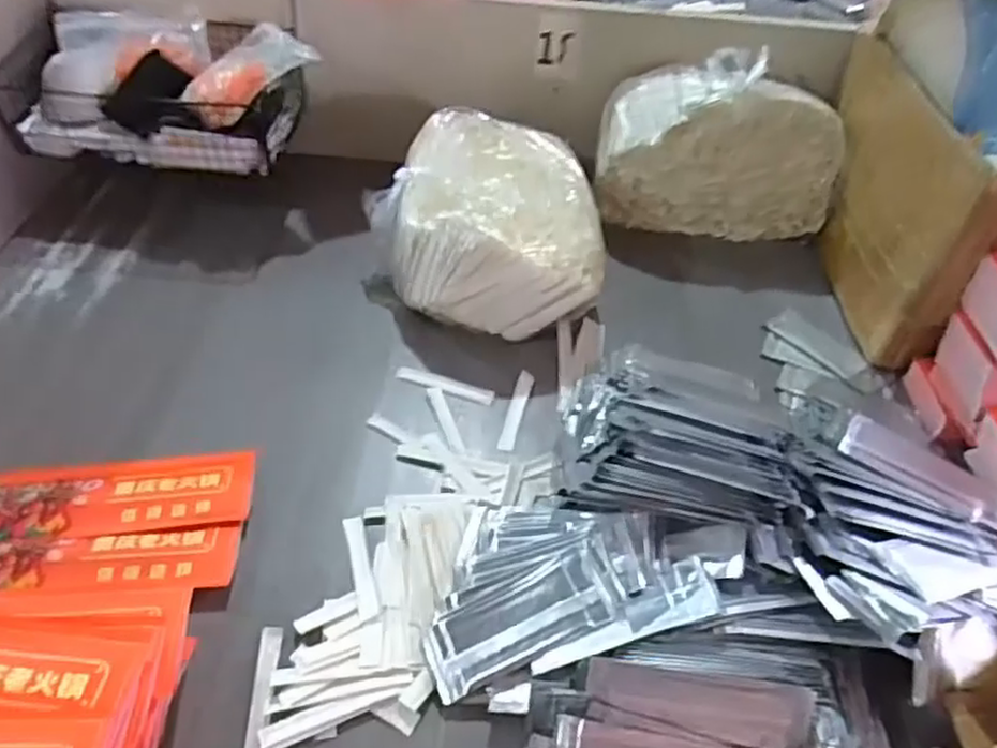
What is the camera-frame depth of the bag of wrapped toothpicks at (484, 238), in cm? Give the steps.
Edge pixels: (368, 220), (600, 220)
Real size across the line of sight ≈ 23.2 cm
Apparent size = 600 - 368 = 232 px
Focal length ≈ 760 px
Distance = focal length · real size / apparent size = 760 · 23.2 / 232 = 76.0 cm
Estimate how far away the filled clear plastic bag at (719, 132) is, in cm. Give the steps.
Edge pixels: (596, 148), (845, 146)
Real size across the line of sight ≈ 27.5 cm
Apparent size = √((845 - 596)² + (148 - 146)²) = 249 px
Distance = focal length · real size / apparent size = 760 · 27.5 / 249 = 83.9 cm
